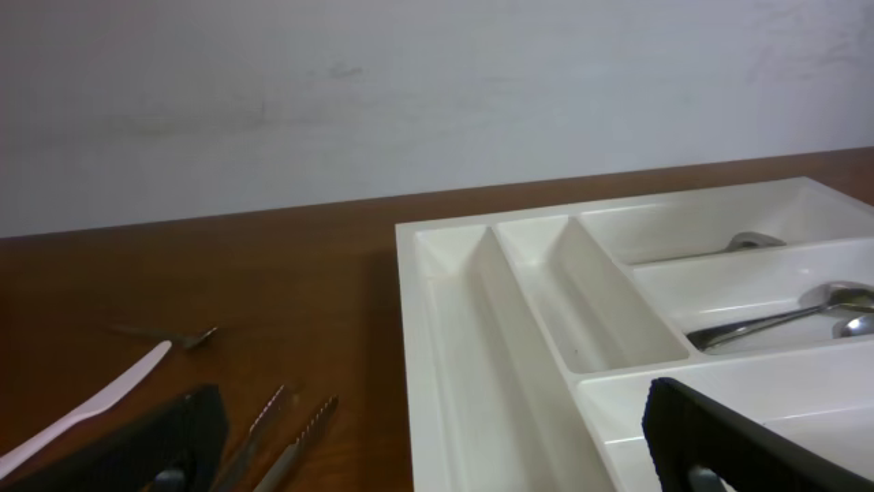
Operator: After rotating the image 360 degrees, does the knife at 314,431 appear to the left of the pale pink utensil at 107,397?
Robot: no
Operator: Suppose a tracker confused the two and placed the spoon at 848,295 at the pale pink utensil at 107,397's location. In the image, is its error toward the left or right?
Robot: left
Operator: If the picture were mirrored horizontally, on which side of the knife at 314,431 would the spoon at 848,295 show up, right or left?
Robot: left
